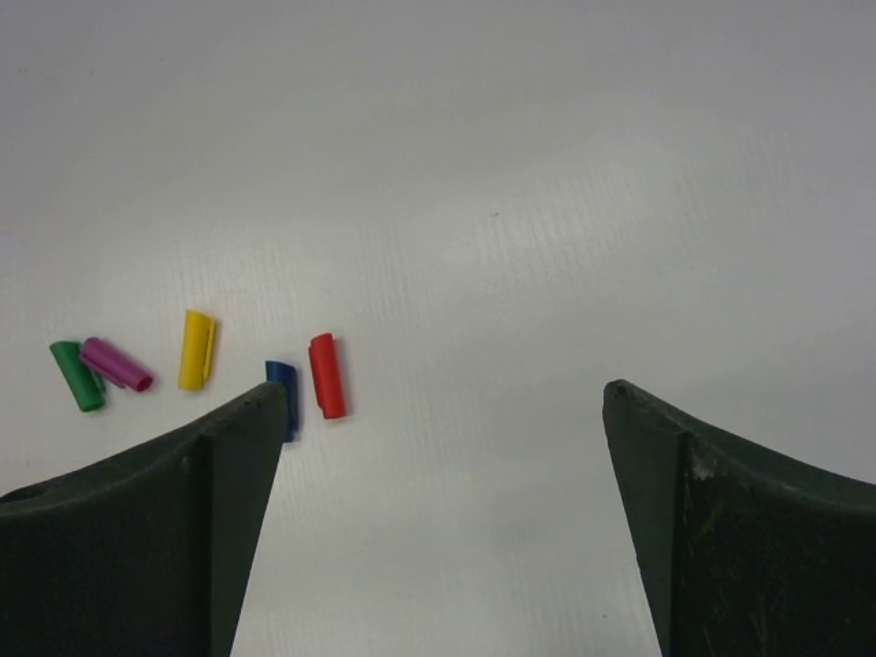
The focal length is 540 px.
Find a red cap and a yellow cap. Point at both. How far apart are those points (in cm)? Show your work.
Red cap: at (323, 356), depth: about 26.6 cm
Yellow cap: at (199, 334), depth: about 27.9 cm
Gap in the image plane: about 6.9 cm
Depth gap = 27.9 - 26.6 = 1.3 cm
Distance = sqrt(gap in the image plane^2 + depth gap^2) = sqrt(6.9^2 + 1.3^2) = 7.0 cm
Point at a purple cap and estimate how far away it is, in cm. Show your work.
Location: (99, 355)
Edges: (82, 344), (147, 387)
Size in the image = sqrt((147 - 82)^2 + (387 - 344)^2) = 78 px
True size: about 4.3 cm
Depth = focal length * true size / size in the image = 540 * 4.3 / 78 = 29.8 cm
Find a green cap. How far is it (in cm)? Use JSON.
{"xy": [86, 386], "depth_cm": 28.3}
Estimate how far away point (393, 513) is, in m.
0.258
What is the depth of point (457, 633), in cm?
24.5
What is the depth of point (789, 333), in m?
0.248
